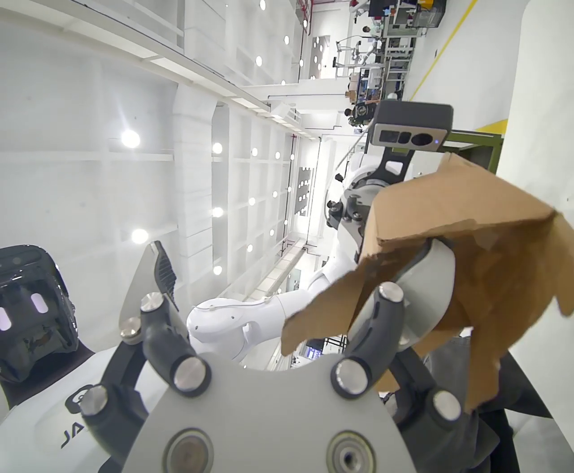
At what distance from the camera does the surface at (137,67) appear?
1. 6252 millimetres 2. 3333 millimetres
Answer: 2
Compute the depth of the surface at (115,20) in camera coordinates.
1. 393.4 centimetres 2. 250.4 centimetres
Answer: 2
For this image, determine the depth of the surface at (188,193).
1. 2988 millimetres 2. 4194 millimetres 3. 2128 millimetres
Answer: 2
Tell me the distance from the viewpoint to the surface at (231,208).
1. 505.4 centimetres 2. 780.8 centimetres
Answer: 1
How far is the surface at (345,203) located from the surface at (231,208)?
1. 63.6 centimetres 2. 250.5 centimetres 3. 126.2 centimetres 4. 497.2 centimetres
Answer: 4
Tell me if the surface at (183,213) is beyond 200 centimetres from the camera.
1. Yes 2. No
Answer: 1
